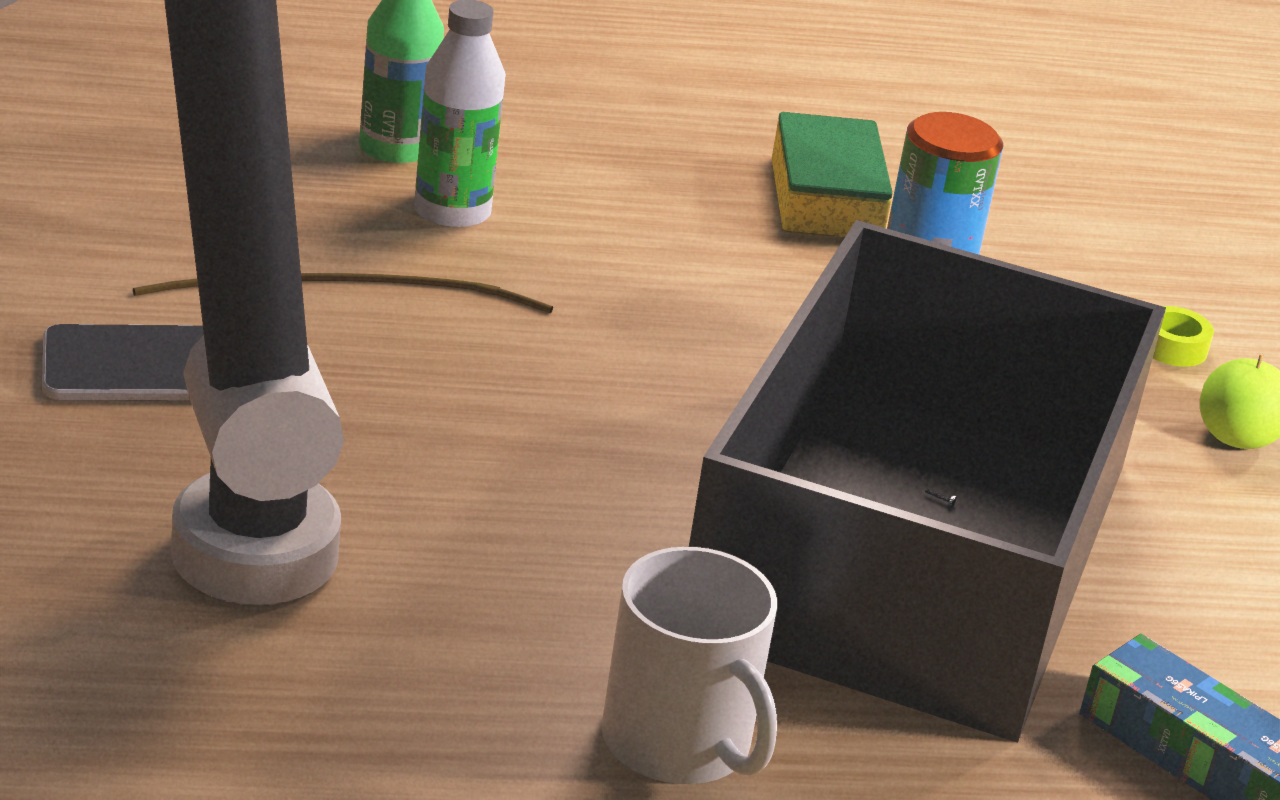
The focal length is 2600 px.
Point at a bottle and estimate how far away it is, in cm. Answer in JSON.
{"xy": [460, 121], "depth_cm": 176.6}
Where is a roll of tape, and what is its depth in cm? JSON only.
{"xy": [1183, 338], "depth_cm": 176.6}
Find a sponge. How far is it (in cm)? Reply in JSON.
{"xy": [829, 174], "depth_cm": 185.8}
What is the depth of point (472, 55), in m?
1.750
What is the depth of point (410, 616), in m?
1.443
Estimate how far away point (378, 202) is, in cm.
182.6
